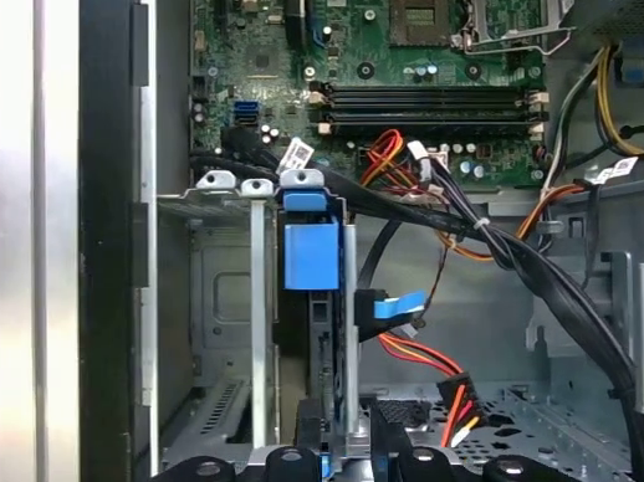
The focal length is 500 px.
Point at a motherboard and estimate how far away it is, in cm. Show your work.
Position in the image: (326, 30)
Edges: (194, 60), (542, 60)
Span in pixels = 542 - 194 = 348 px
Physical span ≈ 24.0 cm
Distance = focal length * physical span / span in pixels = 500 * 24.0 / 348 = 34.5 cm
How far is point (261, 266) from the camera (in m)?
0.20
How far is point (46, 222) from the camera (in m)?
0.35
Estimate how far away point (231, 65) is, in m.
0.34
